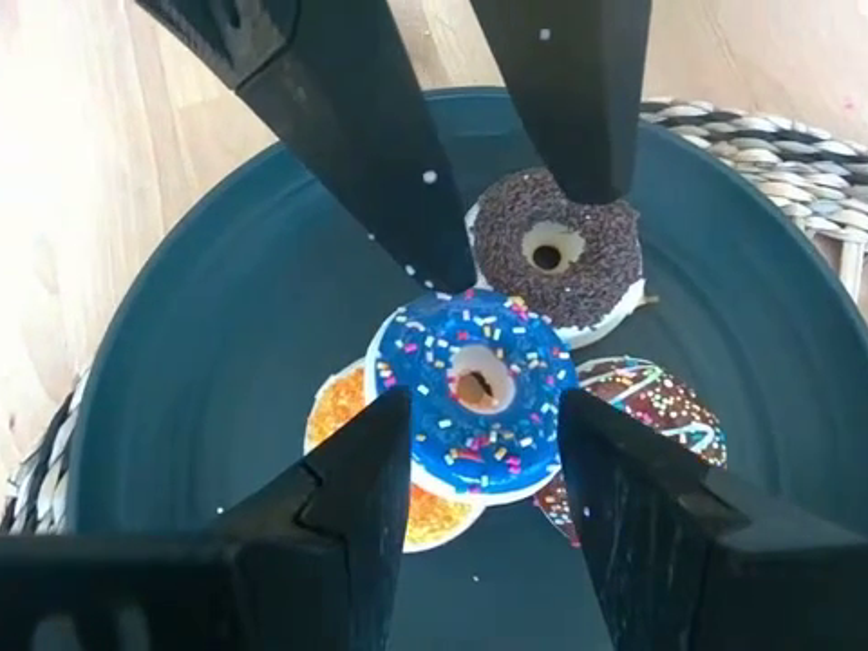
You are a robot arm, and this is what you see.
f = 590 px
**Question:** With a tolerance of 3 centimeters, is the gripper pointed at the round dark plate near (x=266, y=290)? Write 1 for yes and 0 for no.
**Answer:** 0

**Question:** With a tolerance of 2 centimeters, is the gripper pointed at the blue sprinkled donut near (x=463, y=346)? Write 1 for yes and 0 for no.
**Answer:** 1

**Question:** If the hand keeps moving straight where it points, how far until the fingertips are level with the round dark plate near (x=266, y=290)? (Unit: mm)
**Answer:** 60 millimeters

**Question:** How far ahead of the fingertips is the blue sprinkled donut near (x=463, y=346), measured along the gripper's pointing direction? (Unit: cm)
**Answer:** 2.0 centimeters

